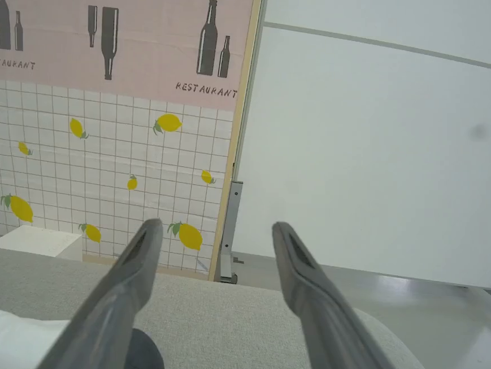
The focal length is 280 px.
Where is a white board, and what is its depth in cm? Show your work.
Position in the image: (404, 147)
Edge pixels: (384, 273), (419, 54)
Span in pixels = sqrt((419 - 384)**2 + (273 - 54)**2) = 222 px
Real span ~ 84.4 cm
Distance = focal length * real span / span in pixels = 280 * 84.4 / 222 = 106.5 cm
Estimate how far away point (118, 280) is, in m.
0.084
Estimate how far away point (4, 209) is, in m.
0.985
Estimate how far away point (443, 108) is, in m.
0.955
